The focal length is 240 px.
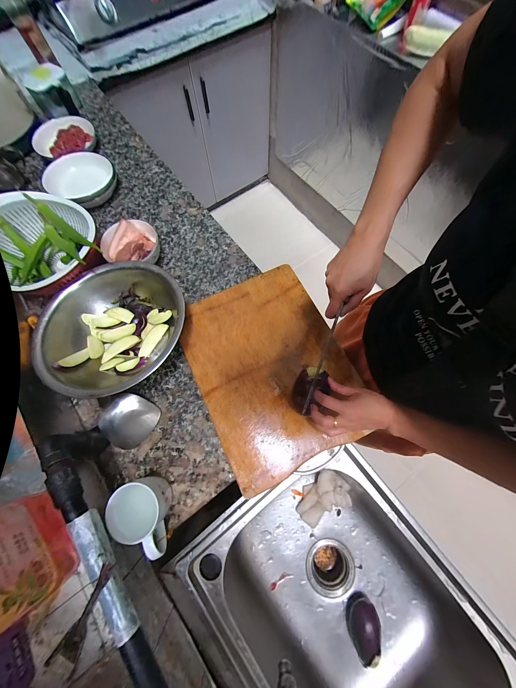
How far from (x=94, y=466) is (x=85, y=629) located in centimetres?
20.4

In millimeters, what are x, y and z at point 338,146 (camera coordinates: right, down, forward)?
(363, -893, 1081)

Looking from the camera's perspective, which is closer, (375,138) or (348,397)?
(348,397)

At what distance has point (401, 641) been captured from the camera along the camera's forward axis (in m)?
0.497

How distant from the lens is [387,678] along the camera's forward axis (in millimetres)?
477

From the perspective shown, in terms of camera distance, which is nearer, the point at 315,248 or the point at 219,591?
the point at 219,591

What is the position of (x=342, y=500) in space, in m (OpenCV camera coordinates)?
(0.198, 0.365, 0.561)

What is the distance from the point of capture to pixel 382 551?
0.545 m

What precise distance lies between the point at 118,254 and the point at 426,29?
1.118m

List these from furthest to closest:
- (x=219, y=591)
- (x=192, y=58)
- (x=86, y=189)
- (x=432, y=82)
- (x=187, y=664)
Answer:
(x=192, y=58) > (x=86, y=189) > (x=219, y=591) > (x=187, y=664) > (x=432, y=82)

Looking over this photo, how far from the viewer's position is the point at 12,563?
0.773ft

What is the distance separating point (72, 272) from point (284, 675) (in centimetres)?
69.7

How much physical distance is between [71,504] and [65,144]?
879mm

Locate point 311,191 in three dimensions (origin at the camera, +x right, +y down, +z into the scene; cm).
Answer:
(30.6, -87.2, 137.0)

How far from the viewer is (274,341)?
0.498 meters

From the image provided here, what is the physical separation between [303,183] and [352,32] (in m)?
0.585

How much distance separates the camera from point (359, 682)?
47.2 cm

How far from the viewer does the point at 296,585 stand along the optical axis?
53.2 centimetres

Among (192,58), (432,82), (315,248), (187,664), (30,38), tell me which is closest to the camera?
(432,82)

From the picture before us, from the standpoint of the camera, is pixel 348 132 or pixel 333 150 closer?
pixel 348 132

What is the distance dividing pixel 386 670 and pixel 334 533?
0.787 ft

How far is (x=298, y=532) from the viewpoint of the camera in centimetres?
56.6

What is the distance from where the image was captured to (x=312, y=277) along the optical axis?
4.615 ft
